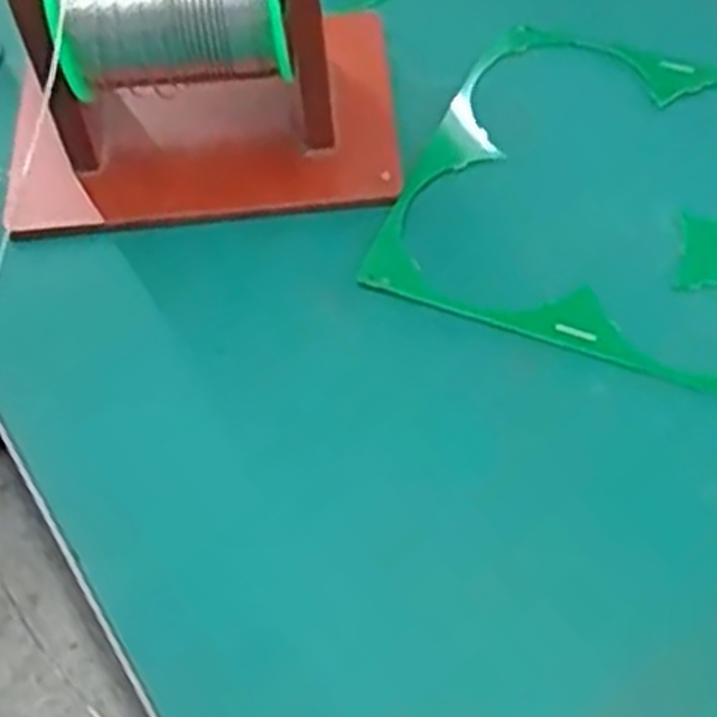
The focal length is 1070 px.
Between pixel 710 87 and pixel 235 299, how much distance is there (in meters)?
0.198

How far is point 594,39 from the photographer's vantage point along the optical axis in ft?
1.379

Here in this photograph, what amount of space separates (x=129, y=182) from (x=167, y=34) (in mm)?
72

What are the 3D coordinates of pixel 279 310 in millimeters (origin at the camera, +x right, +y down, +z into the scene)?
(-26, -16, 356)

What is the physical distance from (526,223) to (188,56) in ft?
0.411

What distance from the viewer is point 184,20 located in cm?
33.8

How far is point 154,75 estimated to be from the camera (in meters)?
0.353

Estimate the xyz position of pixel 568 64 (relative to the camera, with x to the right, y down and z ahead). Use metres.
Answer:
(0.082, -0.115, 0.413)

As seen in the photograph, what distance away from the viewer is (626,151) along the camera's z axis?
38.5 cm

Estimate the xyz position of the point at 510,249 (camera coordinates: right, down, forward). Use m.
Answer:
(0.051, -0.037, 0.358)

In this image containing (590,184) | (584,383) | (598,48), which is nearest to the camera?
(584,383)

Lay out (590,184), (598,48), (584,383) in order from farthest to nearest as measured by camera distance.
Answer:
(598,48)
(590,184)
(584,383)

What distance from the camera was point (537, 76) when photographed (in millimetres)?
410

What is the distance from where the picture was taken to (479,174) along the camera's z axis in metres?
0.382

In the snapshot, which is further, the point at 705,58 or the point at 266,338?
the point at 705,58

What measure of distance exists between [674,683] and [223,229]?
0.205 meters

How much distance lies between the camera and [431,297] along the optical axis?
0.351 metres

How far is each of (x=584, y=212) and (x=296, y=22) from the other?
117 millimetres

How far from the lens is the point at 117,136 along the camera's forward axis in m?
0.396

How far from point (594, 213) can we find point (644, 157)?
35 millimetres

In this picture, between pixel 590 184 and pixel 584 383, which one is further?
pixel 590 184

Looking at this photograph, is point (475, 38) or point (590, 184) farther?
point (475, 38)

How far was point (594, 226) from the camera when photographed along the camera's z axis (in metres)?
0.364
